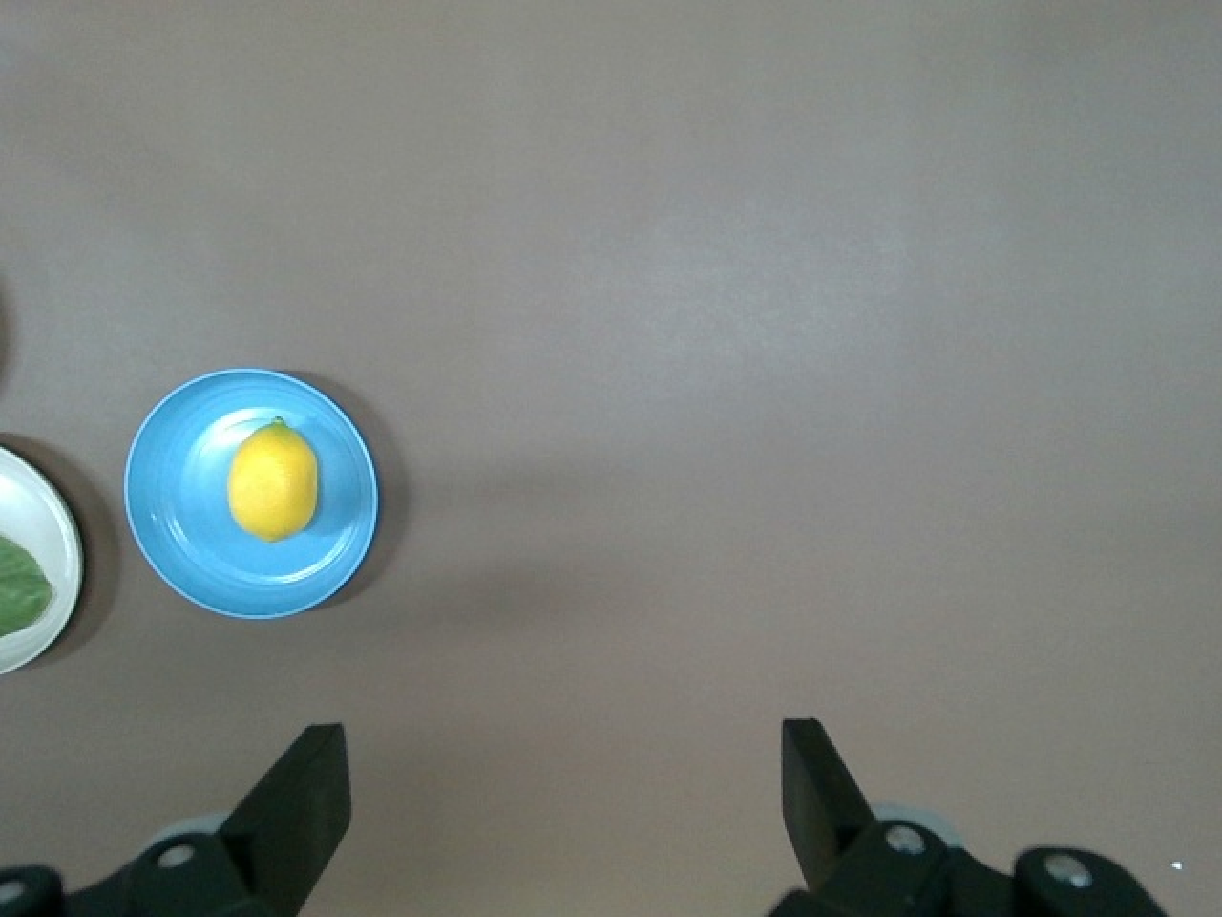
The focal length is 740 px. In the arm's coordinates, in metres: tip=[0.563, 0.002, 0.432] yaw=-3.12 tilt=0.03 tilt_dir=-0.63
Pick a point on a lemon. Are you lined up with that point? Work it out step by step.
Lemon: pixel (273, 472)
Going straight down, the gripper lands at: (608, 481)
Gap right in the image ≈ -0.242 m
Gap up in the image ≈ 0.017 m
Image right, in the arm's axes = (cos(yaw), sin(yaw)) = (cos(-3.12), sin(-3.12)) = (-1.000, -0.022)
Image up, in the arm's axes = (-sin(yaw), cos(yaw)) = (0.022, -1.000)
Move = gap right × image right + gap up × image up = -0.242 × (-1.000, -0.022) + 0.017 × (0.022, -1.000) = (0.242, -0.012) m
Target = tip + move = (0.563, 0.002) + (0.242, -0.012) = (0.805, -0.010) m
Distance to move = √(0.242² + (-0.012)²) = 0.242 m
Lined up (within 0.02 m)? 0.242 ≥ 0.02, so no
